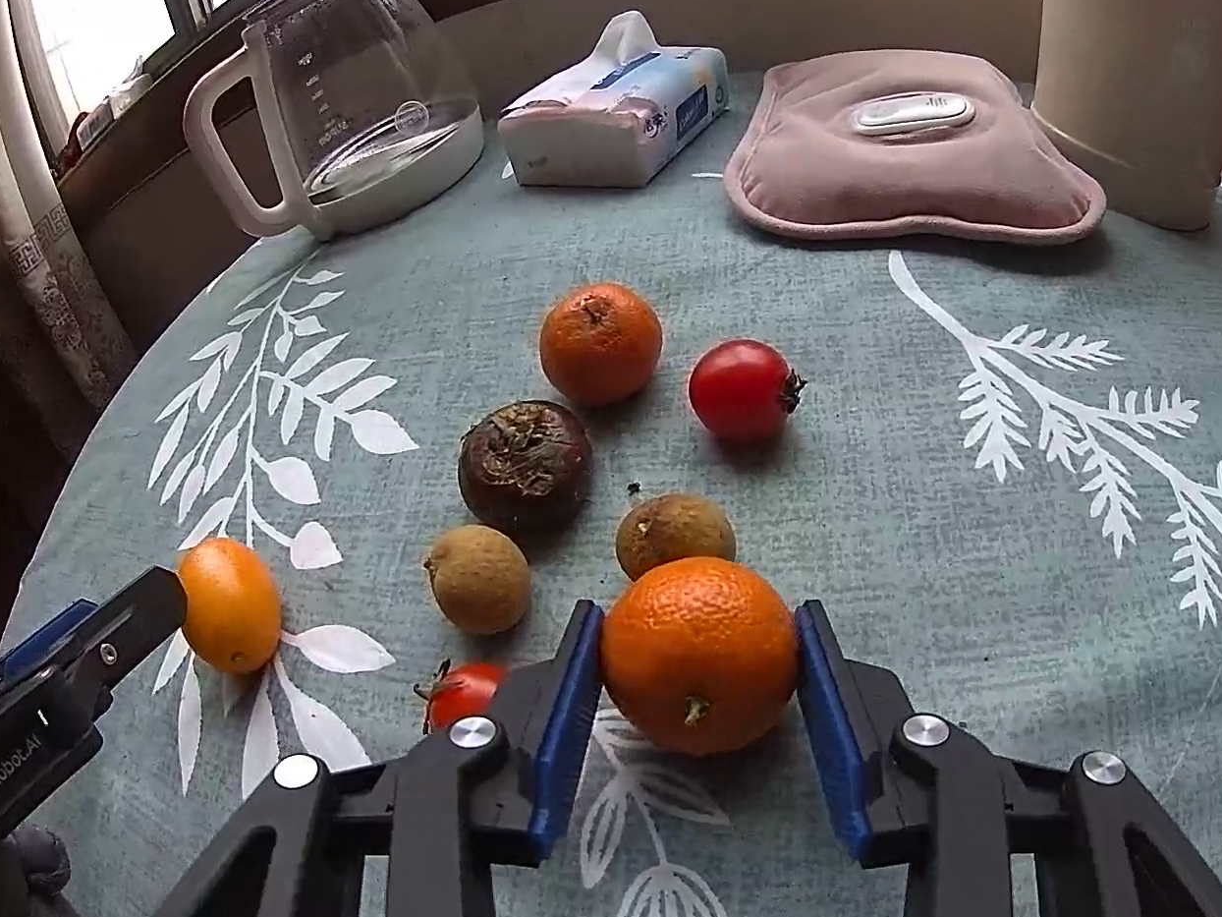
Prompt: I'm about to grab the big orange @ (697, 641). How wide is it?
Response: 37 mm

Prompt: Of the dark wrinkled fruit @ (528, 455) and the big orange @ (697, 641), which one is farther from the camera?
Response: the dark wrinkled fruit

